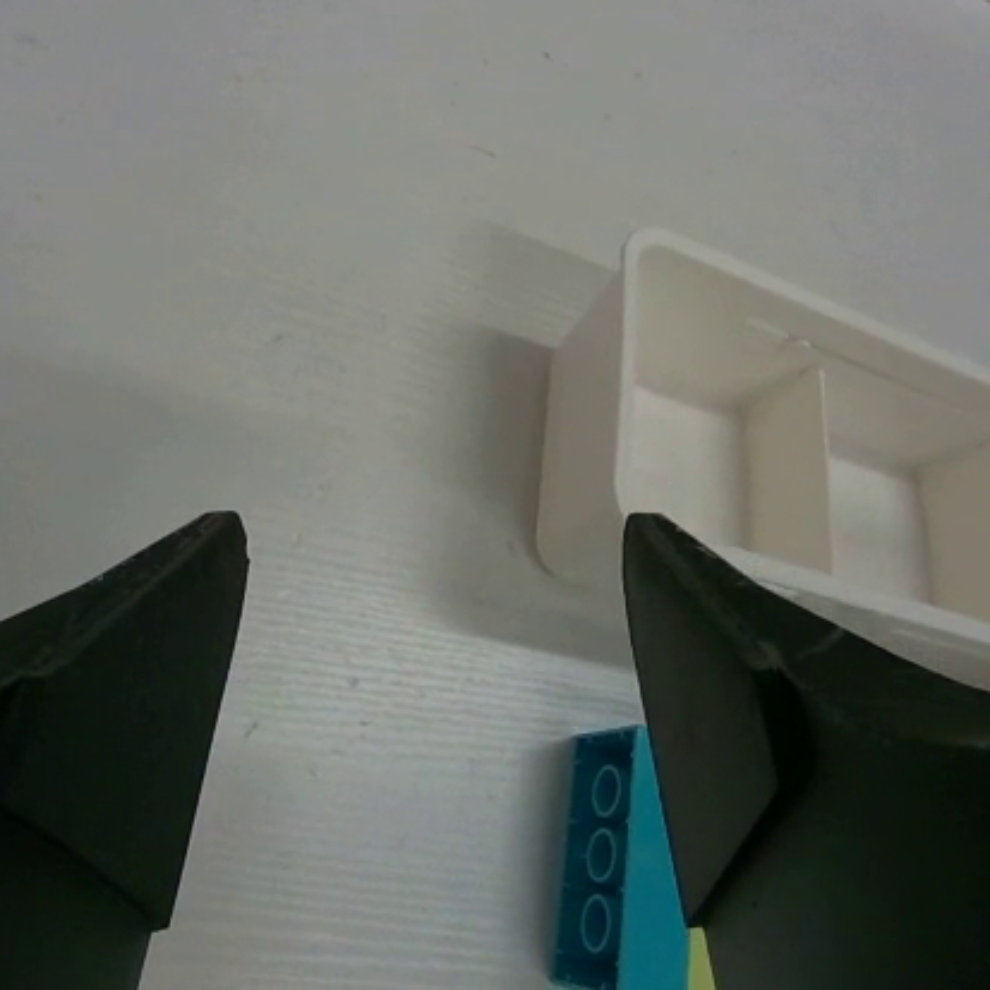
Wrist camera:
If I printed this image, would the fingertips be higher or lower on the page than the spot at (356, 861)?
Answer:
higher
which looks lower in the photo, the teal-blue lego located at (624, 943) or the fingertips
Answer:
the teal-blue lego located at (624, 943)
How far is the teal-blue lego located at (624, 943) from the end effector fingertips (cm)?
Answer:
13.2
